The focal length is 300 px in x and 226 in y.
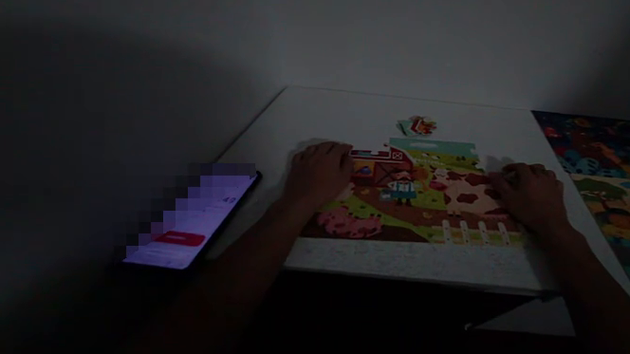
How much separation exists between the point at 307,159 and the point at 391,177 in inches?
5.15

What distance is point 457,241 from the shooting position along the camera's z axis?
15.00 inches

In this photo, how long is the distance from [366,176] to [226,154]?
234mm

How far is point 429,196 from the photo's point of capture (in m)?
0.429

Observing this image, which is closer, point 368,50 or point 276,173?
point 276,173

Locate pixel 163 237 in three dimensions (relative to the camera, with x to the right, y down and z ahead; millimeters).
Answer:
(-157, 79, 426)

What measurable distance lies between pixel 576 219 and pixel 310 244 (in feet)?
1.194

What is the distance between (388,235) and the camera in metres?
0.403

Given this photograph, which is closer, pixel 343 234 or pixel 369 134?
pixel 343 234

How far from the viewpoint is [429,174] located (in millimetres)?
456

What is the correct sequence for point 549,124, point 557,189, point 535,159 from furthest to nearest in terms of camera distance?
point 549,124, point 535,159, point 557,189

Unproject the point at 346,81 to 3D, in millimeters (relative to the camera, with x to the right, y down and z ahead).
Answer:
(63, -286, 650)

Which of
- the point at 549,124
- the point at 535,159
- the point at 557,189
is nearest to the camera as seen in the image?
the point at 557,189

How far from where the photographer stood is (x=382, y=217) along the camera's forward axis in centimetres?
41.8

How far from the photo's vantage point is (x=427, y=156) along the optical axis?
48.4 cm

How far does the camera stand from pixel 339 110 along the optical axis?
595 millimetres

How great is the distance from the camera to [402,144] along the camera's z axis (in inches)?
19.99

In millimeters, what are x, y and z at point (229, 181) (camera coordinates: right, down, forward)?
(-106, 2, 449)

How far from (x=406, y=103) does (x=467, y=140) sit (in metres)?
0.180

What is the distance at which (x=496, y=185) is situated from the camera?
429 millimetres

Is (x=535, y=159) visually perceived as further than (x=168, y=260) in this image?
Yes

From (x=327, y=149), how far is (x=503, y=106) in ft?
1.462

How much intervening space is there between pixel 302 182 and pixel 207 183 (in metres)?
0.114
